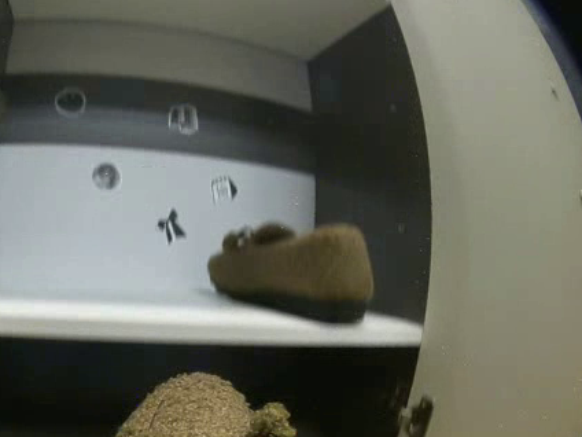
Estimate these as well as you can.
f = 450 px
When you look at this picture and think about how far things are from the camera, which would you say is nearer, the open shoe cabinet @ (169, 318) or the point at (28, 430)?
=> the open shoe cabinet @ (169, 318)
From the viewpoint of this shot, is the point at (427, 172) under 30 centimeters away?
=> no
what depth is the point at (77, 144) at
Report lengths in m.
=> ~0.511 meters
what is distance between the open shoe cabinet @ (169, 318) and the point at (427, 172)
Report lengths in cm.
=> ~33.7 centimeters
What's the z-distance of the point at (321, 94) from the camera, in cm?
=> ~67.6 centimeters
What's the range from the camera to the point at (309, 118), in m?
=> ~0.720 meters
